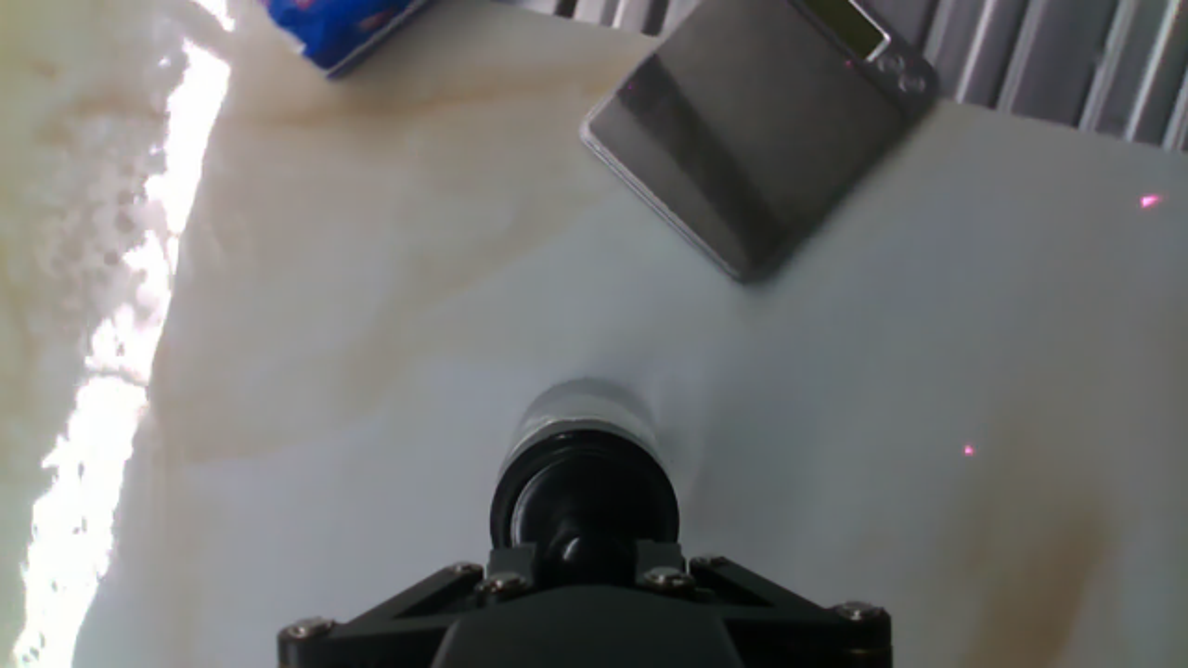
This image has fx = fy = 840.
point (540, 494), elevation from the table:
148 millimetres.
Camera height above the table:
388 millimetres.
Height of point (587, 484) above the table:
146 millimetres.
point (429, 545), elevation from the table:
0 millimetres.
